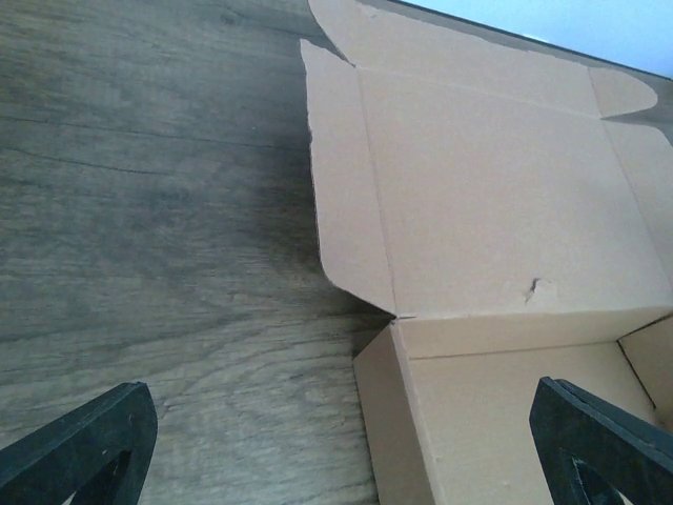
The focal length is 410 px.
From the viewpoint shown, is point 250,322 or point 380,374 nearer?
point 380,374

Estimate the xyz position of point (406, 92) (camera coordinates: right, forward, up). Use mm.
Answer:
(47, 296, 118)

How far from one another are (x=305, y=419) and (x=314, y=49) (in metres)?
0.225

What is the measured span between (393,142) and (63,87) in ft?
0.745

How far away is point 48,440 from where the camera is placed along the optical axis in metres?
0.065

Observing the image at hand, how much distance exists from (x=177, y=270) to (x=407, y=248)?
0.141 meters

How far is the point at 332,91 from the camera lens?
0.821 feet

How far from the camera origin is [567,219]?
30.1 cm

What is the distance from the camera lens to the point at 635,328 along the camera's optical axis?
0.329 meters

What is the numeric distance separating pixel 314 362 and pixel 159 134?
0.191 metres

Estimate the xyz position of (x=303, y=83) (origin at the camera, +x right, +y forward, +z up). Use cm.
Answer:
(-3.3, 35.9, 15.1)

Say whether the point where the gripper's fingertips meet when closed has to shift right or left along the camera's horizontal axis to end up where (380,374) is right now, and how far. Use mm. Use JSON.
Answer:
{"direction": "right", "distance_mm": 22}

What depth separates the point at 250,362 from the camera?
0.809 ft

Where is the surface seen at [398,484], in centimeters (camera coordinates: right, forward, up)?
(3.0, 21.3, -11.9)

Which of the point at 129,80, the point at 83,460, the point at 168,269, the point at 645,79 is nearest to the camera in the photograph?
the point at 83,460

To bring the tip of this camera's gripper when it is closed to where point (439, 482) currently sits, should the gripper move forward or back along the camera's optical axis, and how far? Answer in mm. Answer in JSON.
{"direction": "forward", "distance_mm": 90}

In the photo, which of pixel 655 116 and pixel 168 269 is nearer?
pixel 168 269

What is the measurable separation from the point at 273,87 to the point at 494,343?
26.7 cm

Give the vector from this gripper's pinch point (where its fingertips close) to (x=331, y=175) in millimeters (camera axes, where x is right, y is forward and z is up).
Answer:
(-5, 125, 78)

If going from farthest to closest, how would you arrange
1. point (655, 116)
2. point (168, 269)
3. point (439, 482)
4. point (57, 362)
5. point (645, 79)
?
point (645, 79) > point (655, 116) > point (168, 269) > point (57, 362) > point (439, 482)

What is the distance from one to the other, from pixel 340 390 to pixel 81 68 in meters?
0.285

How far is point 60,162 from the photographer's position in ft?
0.838

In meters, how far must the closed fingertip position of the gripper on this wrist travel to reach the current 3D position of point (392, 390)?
0.131

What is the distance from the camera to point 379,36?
303 mm

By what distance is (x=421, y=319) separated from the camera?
22.2cm

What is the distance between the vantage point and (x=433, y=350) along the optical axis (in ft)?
0.894

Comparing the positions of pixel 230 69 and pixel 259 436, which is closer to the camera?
pixel 259 436
